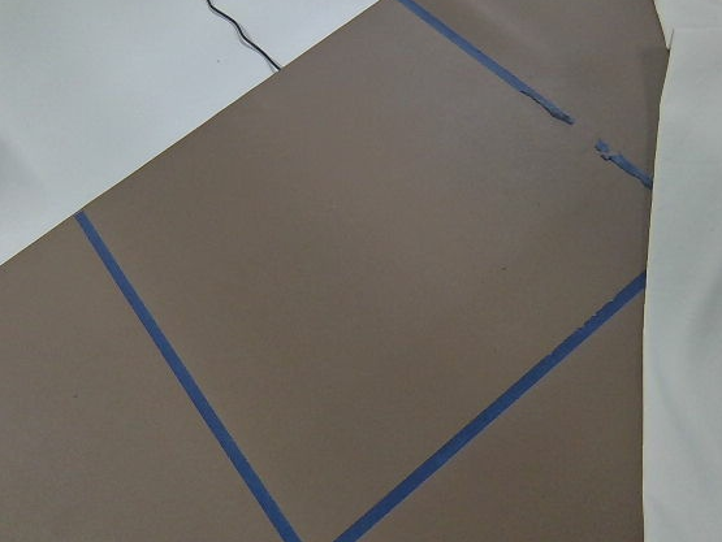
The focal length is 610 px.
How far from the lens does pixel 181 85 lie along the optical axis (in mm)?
787

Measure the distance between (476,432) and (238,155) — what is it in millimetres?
343

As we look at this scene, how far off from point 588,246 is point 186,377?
0.346 metres

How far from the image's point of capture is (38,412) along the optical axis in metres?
0.508

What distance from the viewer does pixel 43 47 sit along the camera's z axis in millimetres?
862

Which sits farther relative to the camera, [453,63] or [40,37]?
[40,37]

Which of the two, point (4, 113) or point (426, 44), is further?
point (4, 113)

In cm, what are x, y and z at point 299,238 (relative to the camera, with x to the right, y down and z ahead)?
(-5.4, -2.9, 53.9)

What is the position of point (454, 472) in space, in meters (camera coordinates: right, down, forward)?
(0.067, 0.145, 0.431)

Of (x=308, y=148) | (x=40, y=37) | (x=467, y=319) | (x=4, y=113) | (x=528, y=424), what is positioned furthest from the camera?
(x=40, y=37)

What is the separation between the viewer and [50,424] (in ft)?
1.646

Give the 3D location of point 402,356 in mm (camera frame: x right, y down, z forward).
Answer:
(33, 68, 476)

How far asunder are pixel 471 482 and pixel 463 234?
201 millimetres

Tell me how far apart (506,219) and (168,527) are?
360mm

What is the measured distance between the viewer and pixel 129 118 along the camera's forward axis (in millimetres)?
773

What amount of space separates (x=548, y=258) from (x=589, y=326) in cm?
6.6

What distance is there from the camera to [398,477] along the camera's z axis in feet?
1.433

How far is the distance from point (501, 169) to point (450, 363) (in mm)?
184

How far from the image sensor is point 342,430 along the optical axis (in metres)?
0.458

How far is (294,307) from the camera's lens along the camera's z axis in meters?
0.511

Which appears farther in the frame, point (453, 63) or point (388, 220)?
point (453, 63)

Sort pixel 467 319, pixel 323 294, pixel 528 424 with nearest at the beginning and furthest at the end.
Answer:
pixel 528 424, pixel 467 319, pixel 323 294

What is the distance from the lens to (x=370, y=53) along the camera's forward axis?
62.0 cm
